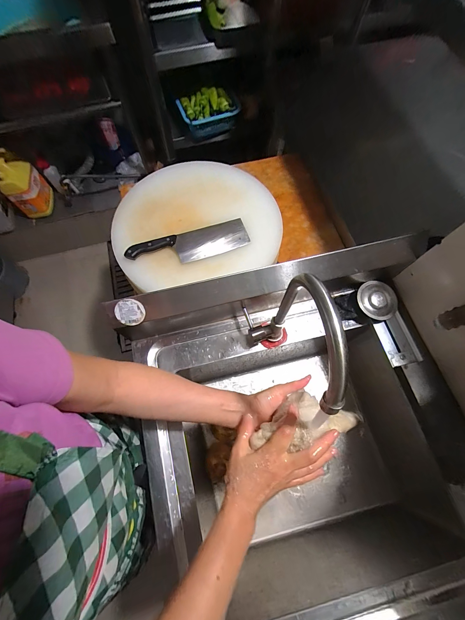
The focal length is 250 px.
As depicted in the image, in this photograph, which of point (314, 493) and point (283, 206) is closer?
point (314, 493)

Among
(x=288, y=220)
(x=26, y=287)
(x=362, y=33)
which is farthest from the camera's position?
(x=26, y=287)

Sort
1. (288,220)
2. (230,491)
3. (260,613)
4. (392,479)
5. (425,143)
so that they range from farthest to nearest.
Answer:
(425,143) > (288,220) > (392,479) > (260,613) > (230,491)

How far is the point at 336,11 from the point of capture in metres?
0.752

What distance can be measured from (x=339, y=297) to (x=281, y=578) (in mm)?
544

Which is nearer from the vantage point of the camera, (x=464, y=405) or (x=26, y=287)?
(x=464, y=405)

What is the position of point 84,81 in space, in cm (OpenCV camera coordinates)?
(-43.3, -66.1, 75.5)

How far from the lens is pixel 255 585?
444mm

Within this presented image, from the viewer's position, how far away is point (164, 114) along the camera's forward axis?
1.032 metres

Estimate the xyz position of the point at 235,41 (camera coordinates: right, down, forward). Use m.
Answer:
(0.005, -0.746, 0.746)

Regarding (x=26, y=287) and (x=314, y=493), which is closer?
(x=314, y=493)

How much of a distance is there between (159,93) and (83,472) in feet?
3.793

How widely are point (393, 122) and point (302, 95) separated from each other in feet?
1.454

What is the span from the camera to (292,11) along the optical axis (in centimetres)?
72.7

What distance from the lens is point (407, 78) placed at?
953 millimetres

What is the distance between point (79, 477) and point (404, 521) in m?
0.639

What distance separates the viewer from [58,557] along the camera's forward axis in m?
0.173

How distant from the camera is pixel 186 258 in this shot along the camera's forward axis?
22.71 inches

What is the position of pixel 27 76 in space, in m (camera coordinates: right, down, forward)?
(-0.556, -0.625, 0.693)

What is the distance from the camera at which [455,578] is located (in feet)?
1.244

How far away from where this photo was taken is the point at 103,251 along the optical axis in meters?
1.423

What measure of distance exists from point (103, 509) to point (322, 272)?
44.7cm

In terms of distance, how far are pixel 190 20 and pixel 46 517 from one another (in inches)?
40.39
